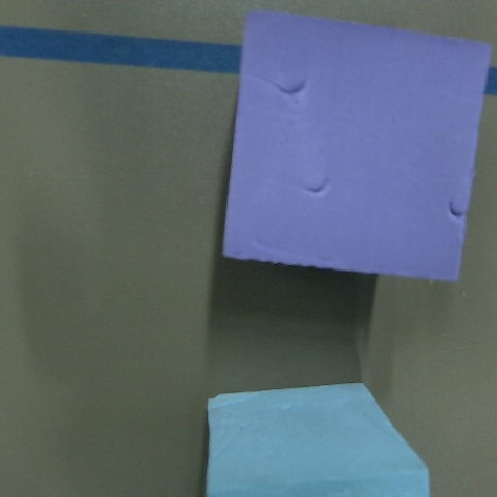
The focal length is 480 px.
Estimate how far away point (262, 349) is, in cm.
18.7
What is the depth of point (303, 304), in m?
0.186
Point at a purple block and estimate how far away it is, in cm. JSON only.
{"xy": [357, 128], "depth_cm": 12.1}
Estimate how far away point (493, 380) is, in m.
0.194
